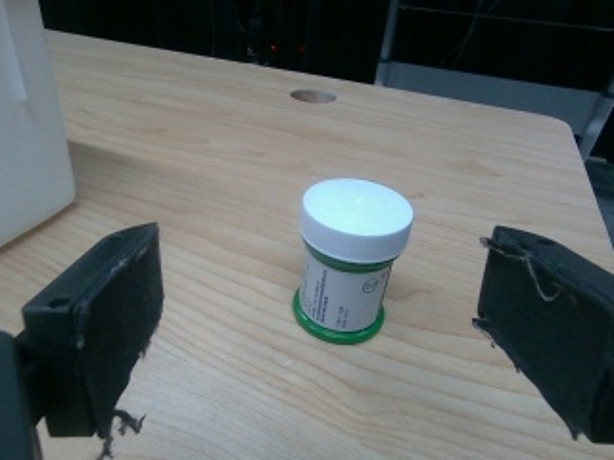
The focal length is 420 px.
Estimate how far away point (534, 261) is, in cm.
7.9
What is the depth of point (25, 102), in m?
0.18
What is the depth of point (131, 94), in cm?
41.5
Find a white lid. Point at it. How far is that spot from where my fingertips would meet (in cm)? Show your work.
Where the fingertips would meet: pixel (312, 254), depth ≈ 11.2 cm
White lid: pixel (357, 215), depth ≈ 14.7 cm
Forward = object depth - fingertip depth = 14.7 - 11.2 = 3.5 cm
Right of the fingertips ≈ 1.9 cm
Down from the fingertips ≈ -1.1 cm
Distance = √(forward² + right² + down²) = √(3.5² + 1.9² + (-1.1)²) = 4.1 cm
